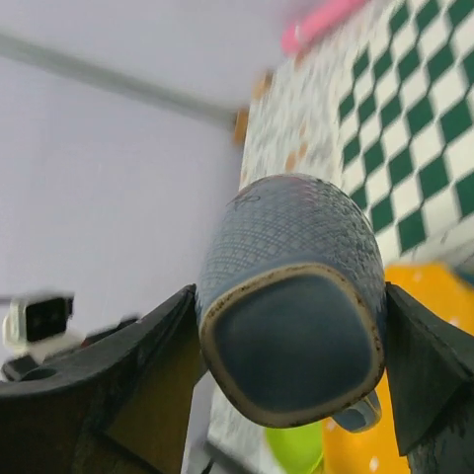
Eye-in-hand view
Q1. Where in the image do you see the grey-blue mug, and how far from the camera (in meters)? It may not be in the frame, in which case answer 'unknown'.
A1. [294, 297], 0.101 metres

